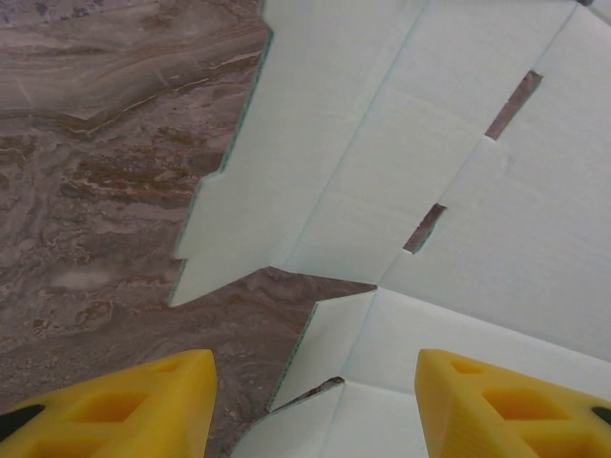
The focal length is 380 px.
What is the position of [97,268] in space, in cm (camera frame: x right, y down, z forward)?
(-14.1, 2.6, 24.7)

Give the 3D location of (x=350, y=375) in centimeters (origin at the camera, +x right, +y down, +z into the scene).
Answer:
(1.5, 5.5, 14.2)

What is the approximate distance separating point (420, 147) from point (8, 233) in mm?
270

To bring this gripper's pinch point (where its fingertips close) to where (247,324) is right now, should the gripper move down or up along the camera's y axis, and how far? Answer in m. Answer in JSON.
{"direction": "down", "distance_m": 0.029}

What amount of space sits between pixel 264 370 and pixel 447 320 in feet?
0.451

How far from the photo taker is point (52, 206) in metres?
0.260

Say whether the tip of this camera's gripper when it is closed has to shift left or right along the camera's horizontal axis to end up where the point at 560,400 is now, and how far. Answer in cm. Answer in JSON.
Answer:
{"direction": "right", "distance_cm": 4.3}

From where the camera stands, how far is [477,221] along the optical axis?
4.89 inches

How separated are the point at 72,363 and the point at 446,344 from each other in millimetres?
208

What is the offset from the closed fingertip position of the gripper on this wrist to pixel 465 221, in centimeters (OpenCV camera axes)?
(5.0, -3.8, 3.1)

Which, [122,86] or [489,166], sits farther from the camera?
[122,86]

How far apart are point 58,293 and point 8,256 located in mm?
42

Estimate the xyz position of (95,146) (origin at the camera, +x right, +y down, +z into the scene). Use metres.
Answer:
(-0.168, -0.065, 0.292)

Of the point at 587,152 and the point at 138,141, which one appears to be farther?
the point at 138,141

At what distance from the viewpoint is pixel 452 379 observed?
0.239 feet

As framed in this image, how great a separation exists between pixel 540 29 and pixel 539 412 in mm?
89

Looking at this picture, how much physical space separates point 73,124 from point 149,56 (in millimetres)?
105

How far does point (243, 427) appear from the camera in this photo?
0.222 m

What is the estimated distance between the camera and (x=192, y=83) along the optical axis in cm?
35.0

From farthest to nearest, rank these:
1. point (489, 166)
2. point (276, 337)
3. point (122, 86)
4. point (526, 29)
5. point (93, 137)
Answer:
point (122, 86) → point (93, 137) → point (276, 337) → point (489, 166) → point (526, 29)

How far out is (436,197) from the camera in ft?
0.381

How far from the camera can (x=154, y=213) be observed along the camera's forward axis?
27.6 centimetres

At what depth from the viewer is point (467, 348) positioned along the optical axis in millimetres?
152

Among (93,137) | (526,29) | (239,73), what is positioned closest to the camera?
(526,29)

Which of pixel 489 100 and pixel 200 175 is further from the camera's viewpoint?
pixel 200 175

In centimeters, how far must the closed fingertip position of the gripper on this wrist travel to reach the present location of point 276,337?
16.6

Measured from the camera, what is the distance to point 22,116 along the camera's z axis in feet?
0.949
